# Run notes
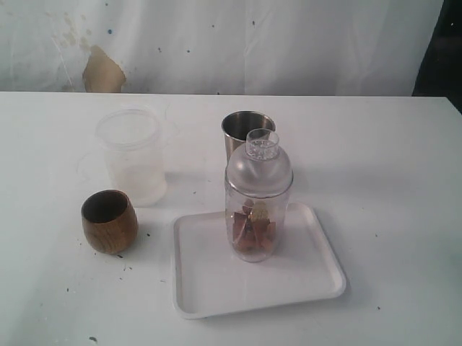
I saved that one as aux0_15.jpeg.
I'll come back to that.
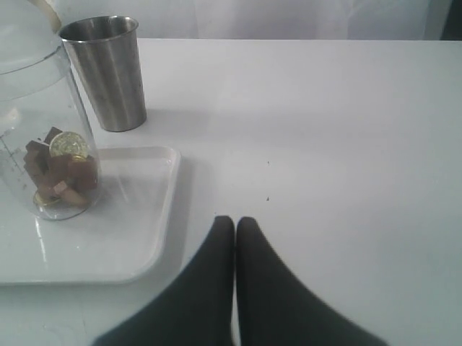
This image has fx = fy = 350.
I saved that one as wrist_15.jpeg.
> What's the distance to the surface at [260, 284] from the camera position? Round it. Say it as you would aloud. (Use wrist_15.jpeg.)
Eight centimetres
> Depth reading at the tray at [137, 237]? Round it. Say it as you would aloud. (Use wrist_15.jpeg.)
Thirty-two centimetres
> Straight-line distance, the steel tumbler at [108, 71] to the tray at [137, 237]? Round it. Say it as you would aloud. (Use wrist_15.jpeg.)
Twenty centimetres
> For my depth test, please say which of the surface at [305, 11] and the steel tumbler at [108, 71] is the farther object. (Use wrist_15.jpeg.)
The surface at [305, 11]
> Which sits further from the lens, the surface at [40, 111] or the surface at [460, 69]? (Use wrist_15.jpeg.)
The surface at [460, 69]
